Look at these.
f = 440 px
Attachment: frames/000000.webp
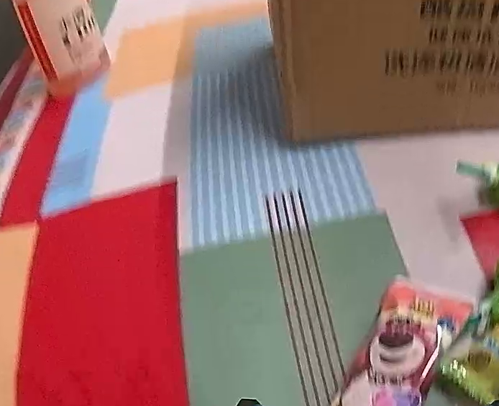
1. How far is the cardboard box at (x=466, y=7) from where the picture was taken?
0.185 metres
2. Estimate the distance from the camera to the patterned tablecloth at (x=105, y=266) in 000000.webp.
0.234 metres
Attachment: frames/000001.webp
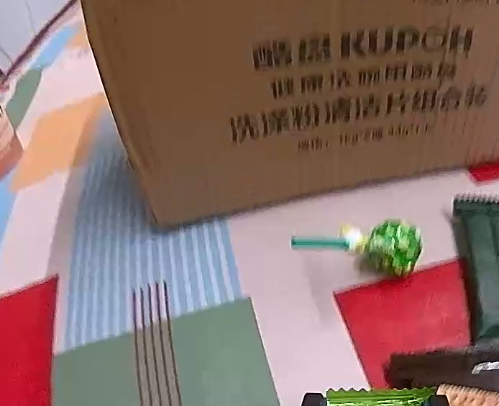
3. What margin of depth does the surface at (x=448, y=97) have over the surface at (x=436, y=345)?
0.039 metres
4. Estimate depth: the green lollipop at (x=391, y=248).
0.186 metres
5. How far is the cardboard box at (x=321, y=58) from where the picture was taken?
0.189 metres
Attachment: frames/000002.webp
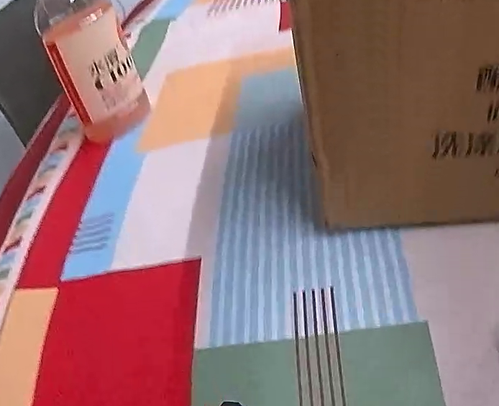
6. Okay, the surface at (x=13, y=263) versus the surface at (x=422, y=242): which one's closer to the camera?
the surface at (x=422, y=242)
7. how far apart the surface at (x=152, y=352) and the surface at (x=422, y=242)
0.146 metres
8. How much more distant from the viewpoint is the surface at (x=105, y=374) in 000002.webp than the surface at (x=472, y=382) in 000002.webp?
0.052 metres
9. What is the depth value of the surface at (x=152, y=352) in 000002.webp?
0.207 metres
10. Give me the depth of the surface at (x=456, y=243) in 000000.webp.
0.203 metres
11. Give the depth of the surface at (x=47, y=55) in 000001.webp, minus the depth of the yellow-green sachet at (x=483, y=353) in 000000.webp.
0.443 metres
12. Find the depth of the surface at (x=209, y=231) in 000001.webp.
0.245 metres
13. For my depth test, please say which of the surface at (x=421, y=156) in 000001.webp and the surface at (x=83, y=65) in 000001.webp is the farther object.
the surface at (x=83, y=65) in 000001.webp
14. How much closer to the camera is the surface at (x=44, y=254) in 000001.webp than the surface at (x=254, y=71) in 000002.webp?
0.117 metres
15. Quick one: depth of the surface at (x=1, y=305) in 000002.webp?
0.260 metres
